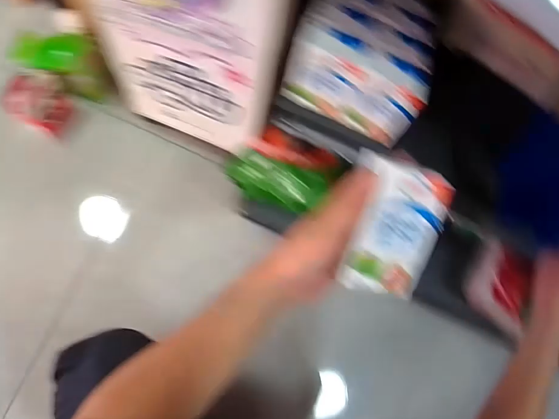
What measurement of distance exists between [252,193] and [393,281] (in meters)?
0.397

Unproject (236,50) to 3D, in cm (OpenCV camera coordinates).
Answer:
(-4.9, -20.6, 45.0)

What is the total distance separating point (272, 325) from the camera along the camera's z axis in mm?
326

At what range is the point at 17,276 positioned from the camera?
0.684 meters

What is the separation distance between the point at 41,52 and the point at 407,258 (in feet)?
2.955

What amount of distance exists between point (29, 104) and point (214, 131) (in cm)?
43.9

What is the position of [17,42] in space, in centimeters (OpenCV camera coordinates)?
(-64.7, -43.8, 70.7)

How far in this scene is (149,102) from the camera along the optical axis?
686 mm

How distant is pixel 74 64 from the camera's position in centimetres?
73.4

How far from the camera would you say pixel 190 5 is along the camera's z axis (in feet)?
1.286

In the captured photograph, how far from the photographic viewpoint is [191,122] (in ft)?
2.321

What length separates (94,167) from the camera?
2.579ft

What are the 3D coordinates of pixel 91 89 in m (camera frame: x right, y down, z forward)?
(-0.425, -0.281, 0.746)

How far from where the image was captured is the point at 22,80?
26.52 inches

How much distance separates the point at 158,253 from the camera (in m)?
0.857
